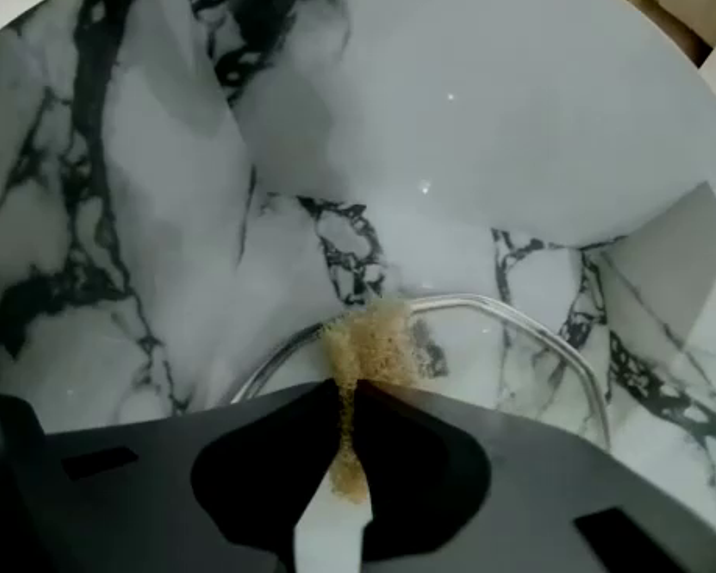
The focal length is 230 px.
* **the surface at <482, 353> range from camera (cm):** 14.9
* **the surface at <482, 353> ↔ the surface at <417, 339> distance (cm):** 4.8
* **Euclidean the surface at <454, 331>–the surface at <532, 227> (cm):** 11.5
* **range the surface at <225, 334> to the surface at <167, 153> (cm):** 11.0
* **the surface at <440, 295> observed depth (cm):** 16.0
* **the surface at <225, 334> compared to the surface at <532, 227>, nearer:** surface at <225, 334>
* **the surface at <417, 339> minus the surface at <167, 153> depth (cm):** 7.7
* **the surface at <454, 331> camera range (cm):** 15.3
